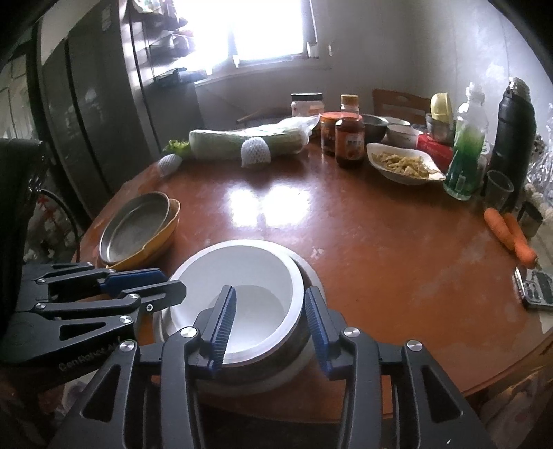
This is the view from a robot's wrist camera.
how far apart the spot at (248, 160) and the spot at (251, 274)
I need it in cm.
About 28.3 cm.
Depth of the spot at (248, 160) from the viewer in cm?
About 40.6 cm.
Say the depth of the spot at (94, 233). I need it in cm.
About 35.3 cm.
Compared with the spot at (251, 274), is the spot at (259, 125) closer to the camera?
Nope.
